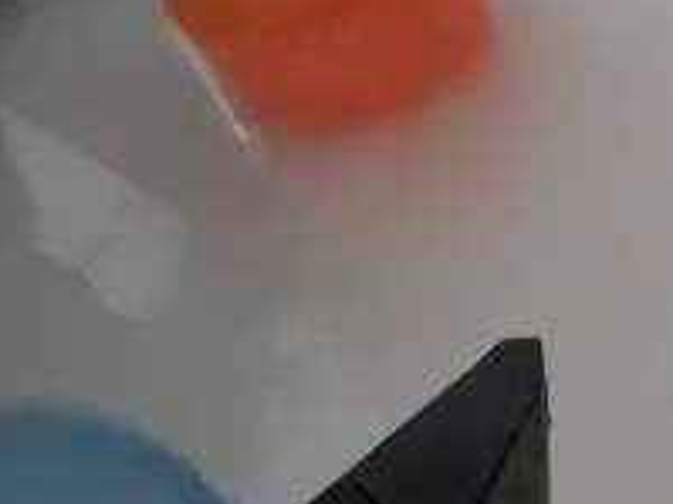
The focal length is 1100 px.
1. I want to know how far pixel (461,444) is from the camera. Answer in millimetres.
Approximately 81 mm
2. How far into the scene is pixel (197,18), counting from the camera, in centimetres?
Approximately 41.7 cm
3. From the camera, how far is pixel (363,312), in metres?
Approximately 0.336 m
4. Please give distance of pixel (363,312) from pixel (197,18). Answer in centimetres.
Approximately 14.4 cm
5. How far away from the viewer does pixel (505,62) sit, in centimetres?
Approximately 39.6 cm
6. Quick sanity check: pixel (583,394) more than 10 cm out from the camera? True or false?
True
